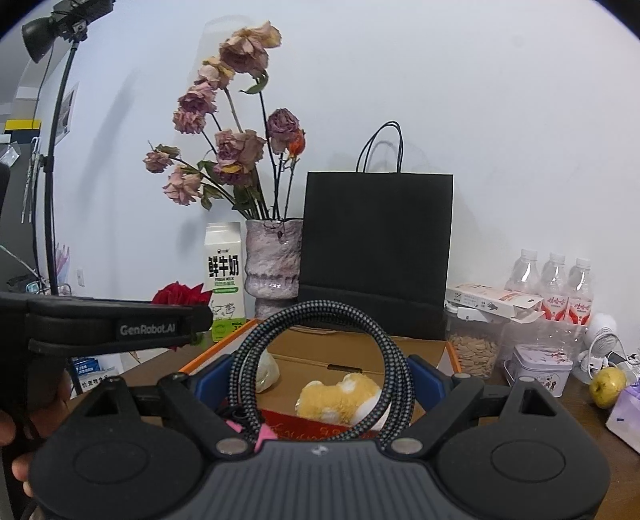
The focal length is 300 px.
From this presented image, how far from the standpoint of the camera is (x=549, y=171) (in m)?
0.39

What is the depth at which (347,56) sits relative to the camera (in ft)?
1.61

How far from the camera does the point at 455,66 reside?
1.360ft

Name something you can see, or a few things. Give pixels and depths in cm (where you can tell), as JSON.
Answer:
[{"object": "plush toy", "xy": [340, 398], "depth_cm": 31.8}, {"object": "coiled cable", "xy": [323, 316]}, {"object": "open cardboard box", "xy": [360, 348], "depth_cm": 46.4}, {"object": "tin", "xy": [538, 370], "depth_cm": 35.7}]

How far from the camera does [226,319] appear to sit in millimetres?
558

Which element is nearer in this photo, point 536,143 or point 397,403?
point 397,403

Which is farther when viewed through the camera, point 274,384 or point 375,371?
point 375,371

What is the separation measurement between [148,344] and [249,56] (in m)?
0.35

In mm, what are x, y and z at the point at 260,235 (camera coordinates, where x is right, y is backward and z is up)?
(-108, -520, 95)

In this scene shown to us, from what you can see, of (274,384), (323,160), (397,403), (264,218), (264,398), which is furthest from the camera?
(323,160)

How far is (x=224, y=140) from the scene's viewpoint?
1.320ft

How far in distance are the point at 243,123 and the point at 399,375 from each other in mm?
703

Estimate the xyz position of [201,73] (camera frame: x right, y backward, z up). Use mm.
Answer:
(-204, -379, 368)

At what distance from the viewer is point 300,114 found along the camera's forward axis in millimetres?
565

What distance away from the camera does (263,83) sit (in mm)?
327

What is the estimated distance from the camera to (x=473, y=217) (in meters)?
0.48

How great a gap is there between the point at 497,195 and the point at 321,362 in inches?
17.16

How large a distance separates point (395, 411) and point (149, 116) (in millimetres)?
1085
